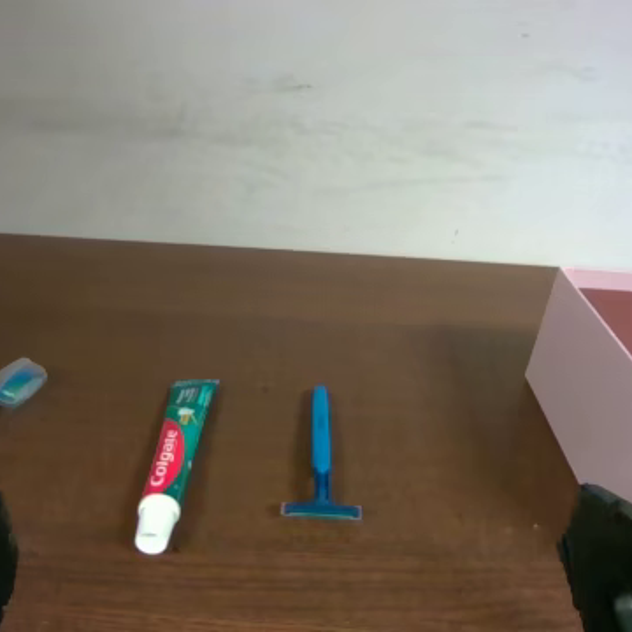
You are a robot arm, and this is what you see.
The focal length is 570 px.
The gripper's remaining advance to be level with the toothbrush near (18, 380) is 25.4 centimetres.
From the fingertips, the distance to the toothpaste tube near (193, 392) comes to 29.4 centimetres.
Depth-wise, along the approach, the cap near (158, 508) lies in front of the fingers by 14.3 centimetres.
Measured against the claw, the toothbrush near (18, 380) lies left.
Compared with the fingertips, the cap near (158, 508) sits off to the side by 6.8 centimetres left.
